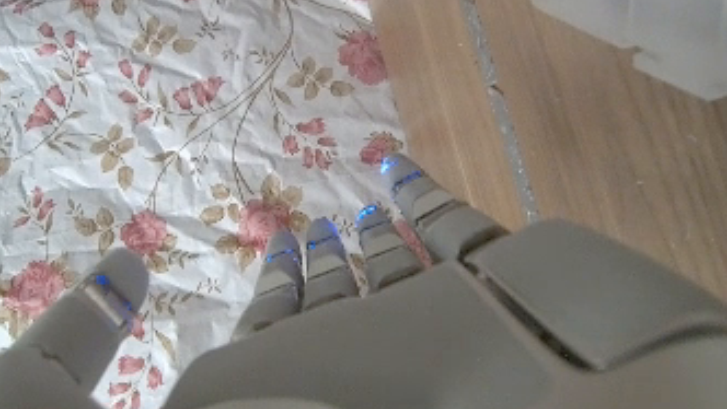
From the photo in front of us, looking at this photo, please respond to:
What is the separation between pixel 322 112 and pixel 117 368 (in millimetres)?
313

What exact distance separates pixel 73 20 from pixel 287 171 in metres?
0.288

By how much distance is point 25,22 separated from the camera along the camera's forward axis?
497 mm

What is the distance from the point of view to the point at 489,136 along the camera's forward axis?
30.3cm

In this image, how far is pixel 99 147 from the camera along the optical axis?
49.3 cm

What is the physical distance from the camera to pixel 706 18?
0.390 feet

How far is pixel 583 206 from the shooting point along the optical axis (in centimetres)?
22.3

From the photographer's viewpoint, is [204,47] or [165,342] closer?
[165,342]

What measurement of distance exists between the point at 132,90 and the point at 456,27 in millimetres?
363

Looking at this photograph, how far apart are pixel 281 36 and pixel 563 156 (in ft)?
1.248

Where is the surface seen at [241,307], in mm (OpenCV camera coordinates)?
(-124, 94, 485)

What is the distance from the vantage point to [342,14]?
54.3 centimetres

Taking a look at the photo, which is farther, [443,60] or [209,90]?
[209,90]

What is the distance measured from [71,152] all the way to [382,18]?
0.351m

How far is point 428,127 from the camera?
429 millimetres

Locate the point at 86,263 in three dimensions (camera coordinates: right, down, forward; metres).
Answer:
(-0.279, 0.054, 0.467)

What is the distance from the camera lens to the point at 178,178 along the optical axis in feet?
1.615

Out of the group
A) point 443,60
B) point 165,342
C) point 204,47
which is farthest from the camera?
point 204,47

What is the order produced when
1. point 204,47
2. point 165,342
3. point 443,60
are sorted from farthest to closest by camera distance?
1. point 204,47
2. point 165,342
3. point 443,60

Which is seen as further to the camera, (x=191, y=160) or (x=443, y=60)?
(x=191, y=160)

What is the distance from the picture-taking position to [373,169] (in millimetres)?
520

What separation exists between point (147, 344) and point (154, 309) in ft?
0.102

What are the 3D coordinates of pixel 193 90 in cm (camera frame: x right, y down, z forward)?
(-18.4, -11.3, 50.4)
